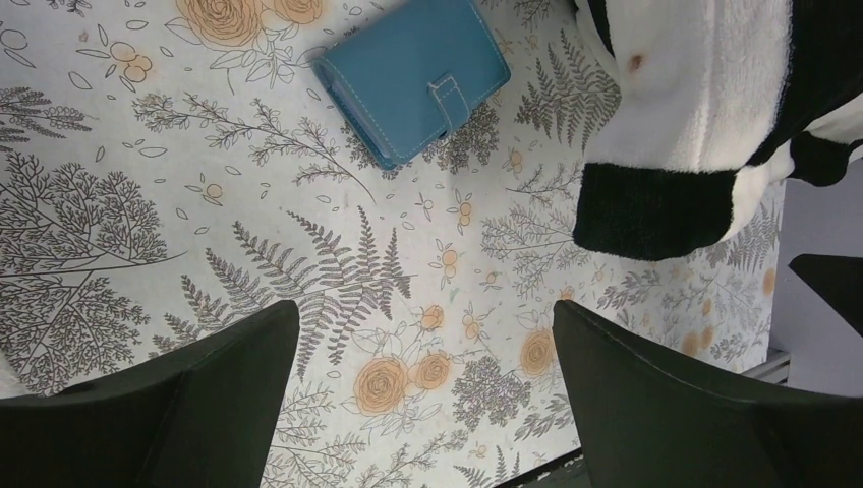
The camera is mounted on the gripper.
Operator: hmm, the card holder seen at <408, 75>... left of my hand or right?
Robot: Left.
Operator: Can you tell how far the card holder seen at <408, 75> is from the camera? Roughly is fine.
Robot: 25 cm.
